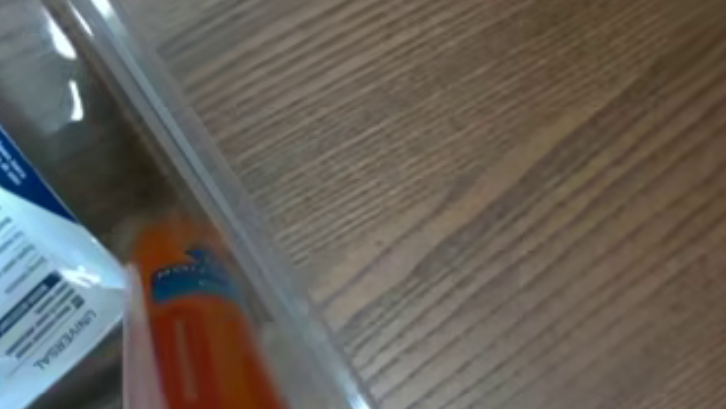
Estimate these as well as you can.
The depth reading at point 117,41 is 0.216 metres.
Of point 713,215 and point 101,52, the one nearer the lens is point 101,52.
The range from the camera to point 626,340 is 0.295 metres.
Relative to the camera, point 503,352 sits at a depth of 0.279 metres.
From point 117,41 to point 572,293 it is 0.186 metres.
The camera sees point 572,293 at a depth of 0.284 metres.
